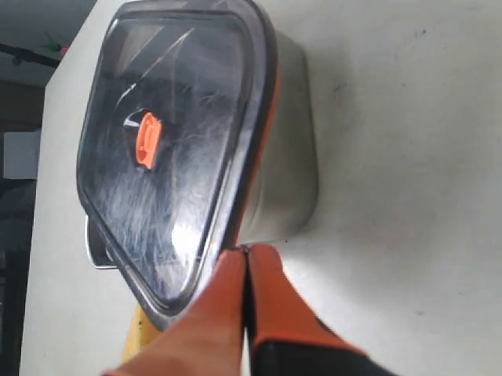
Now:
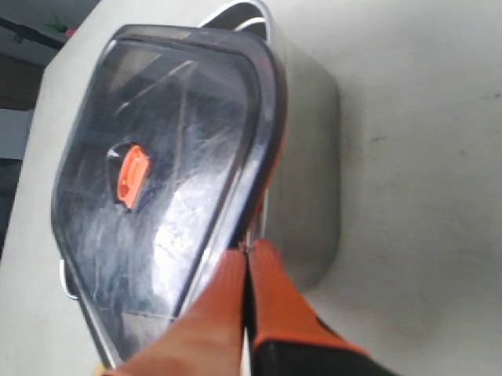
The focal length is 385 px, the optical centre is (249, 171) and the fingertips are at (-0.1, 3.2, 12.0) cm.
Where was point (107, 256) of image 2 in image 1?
[134, 213]
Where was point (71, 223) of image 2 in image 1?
[97, 192]
